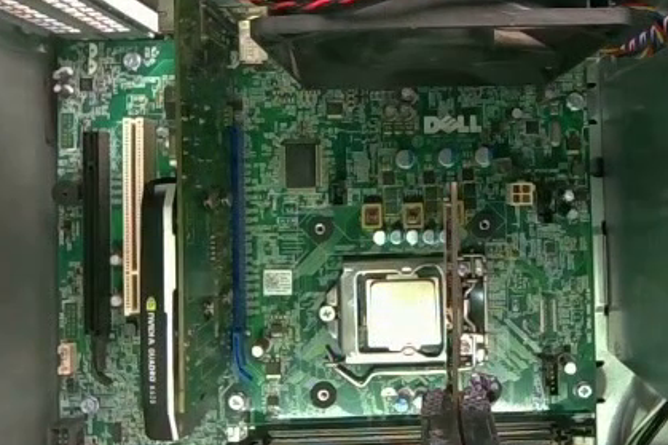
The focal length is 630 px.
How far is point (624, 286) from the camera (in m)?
0.277
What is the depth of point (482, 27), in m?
0.151
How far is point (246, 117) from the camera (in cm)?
29.0
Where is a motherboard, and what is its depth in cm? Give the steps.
Location: (319, 200)
Edges: (59, 266), (590, 266)
Apparent span = 590 - 59 = 531 px
Actual span ~ 24.2 cm
Depth = focal length * actual span / apparent span = 630 * 24.2 / 531 = 28.7 cm
